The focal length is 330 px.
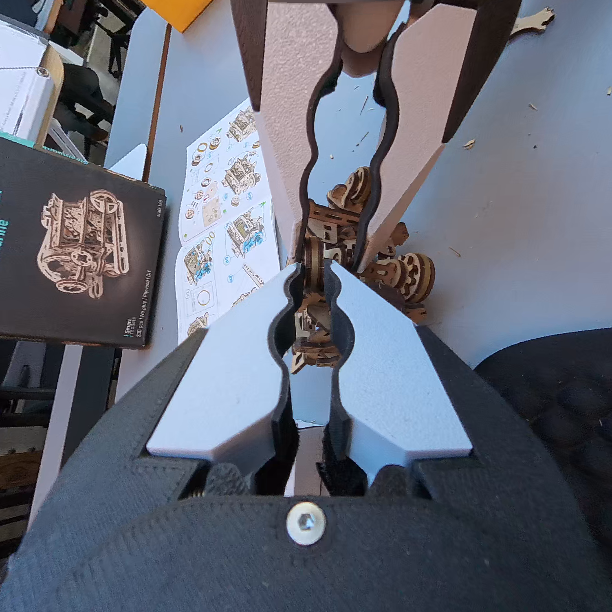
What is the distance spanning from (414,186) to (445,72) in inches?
1.55

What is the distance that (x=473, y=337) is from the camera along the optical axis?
0.591 feet

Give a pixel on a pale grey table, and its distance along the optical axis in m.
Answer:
[560, 179], 0.171 m

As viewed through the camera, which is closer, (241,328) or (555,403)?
(241,328)

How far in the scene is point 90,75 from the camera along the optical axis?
7.992 ft

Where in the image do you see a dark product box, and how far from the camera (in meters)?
(48,251), 0.326 meters

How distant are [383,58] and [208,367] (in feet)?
0.399

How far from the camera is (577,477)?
13.0 centimetres

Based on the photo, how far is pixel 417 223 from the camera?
21.5cm

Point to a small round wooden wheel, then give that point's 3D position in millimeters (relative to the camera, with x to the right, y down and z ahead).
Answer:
(313, 263), at (4, -19, 149)

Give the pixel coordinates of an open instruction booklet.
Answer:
[221, 225]

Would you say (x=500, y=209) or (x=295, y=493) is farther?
(x=295, y=493)

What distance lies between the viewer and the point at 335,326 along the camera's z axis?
106mm

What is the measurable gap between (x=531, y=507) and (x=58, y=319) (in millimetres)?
381

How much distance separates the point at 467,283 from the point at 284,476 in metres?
0.164

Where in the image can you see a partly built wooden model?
[353, 259]

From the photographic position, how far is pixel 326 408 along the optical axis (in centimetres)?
22.6

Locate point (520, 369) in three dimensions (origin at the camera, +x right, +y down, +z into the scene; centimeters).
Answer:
(9.9, 2.9, 14.9)

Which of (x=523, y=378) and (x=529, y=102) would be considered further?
(x=529, y=102)

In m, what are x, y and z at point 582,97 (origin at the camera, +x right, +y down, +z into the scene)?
(0.153, -0.115, 0.172)

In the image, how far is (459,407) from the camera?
72 mm

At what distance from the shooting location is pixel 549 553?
0.164 ft
